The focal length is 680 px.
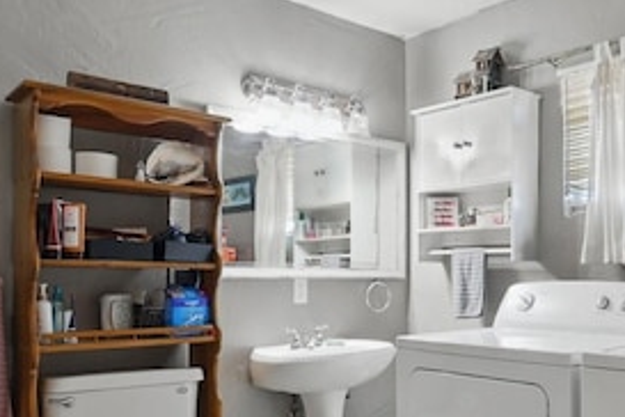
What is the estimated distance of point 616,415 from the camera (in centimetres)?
160

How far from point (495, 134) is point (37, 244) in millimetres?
1801

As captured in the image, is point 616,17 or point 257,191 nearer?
point 616,17

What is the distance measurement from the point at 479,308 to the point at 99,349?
153 cm

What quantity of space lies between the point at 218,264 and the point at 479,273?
1.13 m

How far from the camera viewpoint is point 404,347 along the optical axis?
2.30 metres

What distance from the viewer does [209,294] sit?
8.85 feet

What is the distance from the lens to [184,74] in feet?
9.93

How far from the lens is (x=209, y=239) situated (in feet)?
8.95

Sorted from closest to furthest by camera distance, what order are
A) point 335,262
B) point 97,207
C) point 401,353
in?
point 401,353 → point 97,207 → point 335,262

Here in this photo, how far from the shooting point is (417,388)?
222 cm

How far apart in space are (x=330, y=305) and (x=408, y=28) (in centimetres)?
148

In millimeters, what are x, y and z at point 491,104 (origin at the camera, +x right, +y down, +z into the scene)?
(799, -462, 2966)

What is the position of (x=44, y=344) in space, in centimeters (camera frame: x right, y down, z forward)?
(-83, 45, 237)

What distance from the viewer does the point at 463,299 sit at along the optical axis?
3024mm

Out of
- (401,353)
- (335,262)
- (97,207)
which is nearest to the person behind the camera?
(401,353)

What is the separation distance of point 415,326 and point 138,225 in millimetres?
1470

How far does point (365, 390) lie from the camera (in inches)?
132

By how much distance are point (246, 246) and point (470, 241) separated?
3.42 feet

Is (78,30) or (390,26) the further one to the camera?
(390,26)

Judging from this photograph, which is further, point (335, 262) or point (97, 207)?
point (335, 262)

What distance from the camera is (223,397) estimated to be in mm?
2983

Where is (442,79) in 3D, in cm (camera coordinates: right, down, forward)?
(68, -65, 347)
